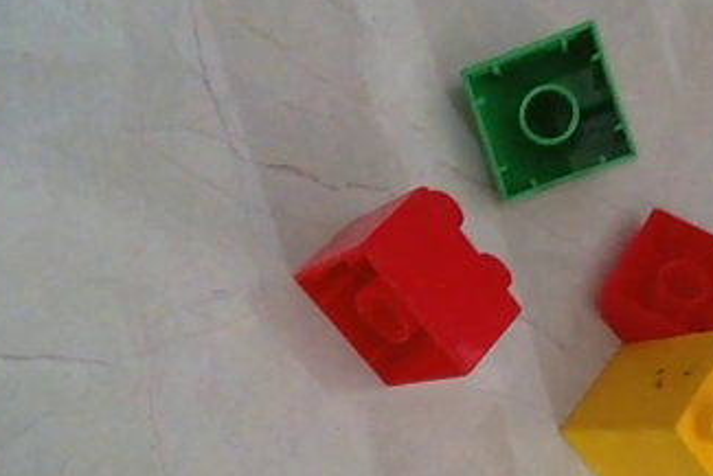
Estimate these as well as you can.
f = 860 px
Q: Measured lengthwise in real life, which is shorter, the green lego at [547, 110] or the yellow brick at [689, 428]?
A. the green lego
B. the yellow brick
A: A
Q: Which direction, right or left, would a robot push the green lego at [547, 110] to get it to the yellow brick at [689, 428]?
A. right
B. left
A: A
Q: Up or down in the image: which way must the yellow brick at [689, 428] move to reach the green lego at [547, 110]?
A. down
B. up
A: B
